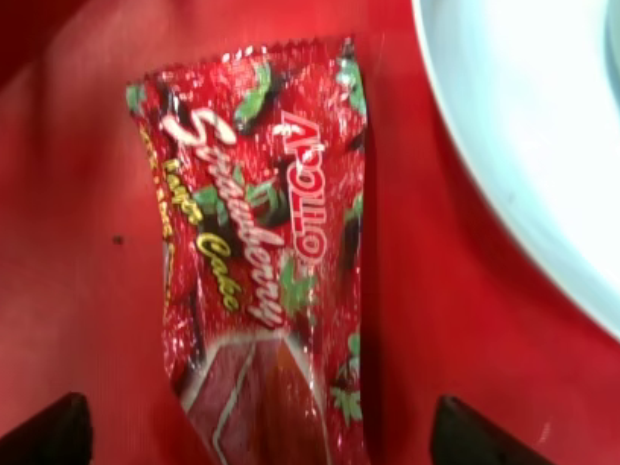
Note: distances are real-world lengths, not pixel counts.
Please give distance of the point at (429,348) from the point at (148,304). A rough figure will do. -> 66 mm
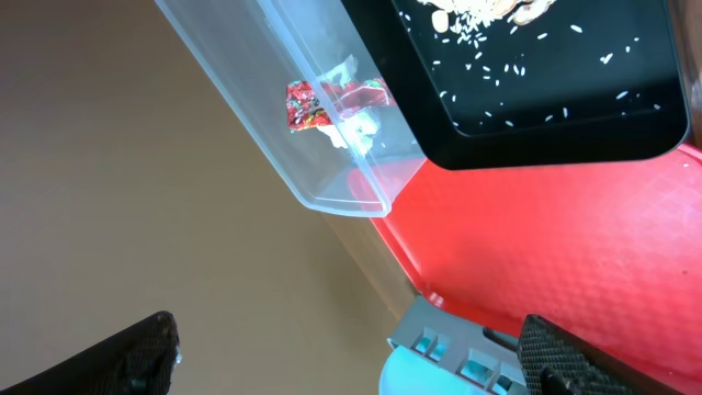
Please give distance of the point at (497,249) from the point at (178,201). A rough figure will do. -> 501 mm
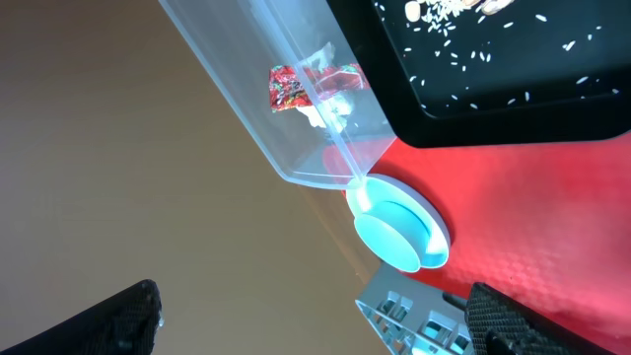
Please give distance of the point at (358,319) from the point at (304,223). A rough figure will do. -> 322 mm
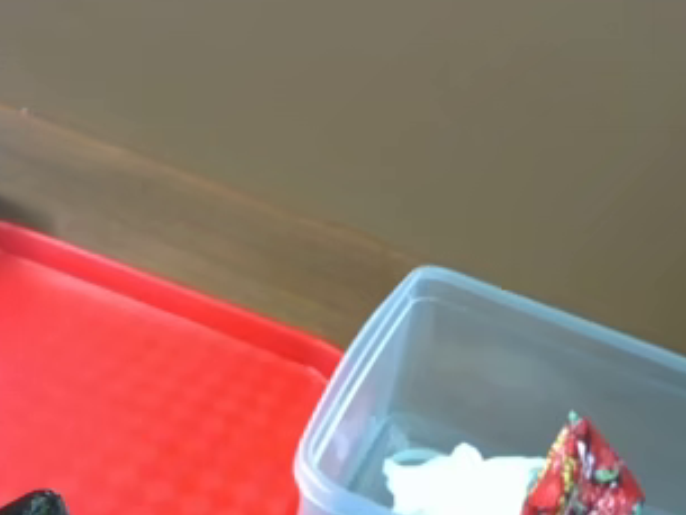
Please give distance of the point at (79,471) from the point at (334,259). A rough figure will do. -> 292 mm
